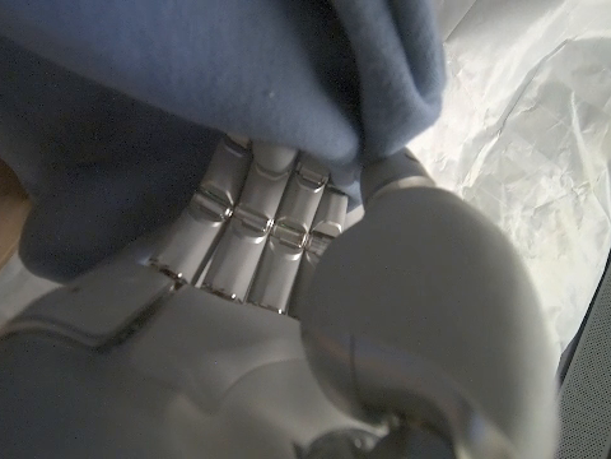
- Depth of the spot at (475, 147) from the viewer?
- about 532 mm
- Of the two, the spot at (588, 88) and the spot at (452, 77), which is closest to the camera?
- the spot at (452, 77)
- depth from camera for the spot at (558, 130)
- about 568 mm
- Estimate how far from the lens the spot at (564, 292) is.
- about 539 mm
